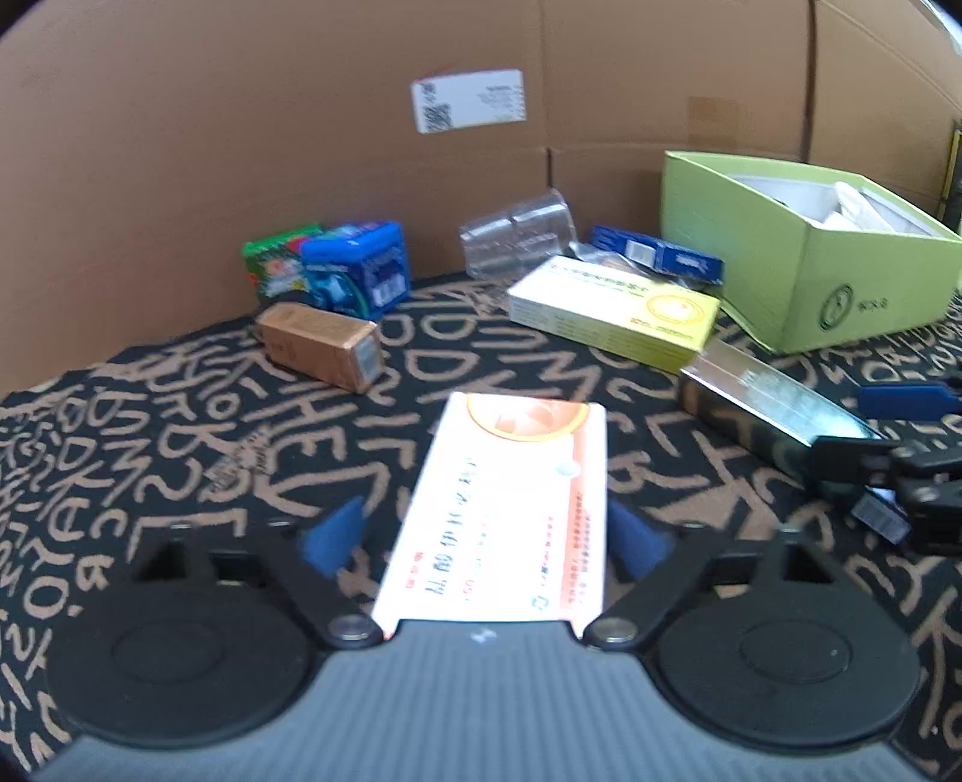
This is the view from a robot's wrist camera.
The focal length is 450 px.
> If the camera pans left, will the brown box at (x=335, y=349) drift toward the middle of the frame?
Yes
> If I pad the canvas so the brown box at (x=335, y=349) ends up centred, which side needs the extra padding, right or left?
Left
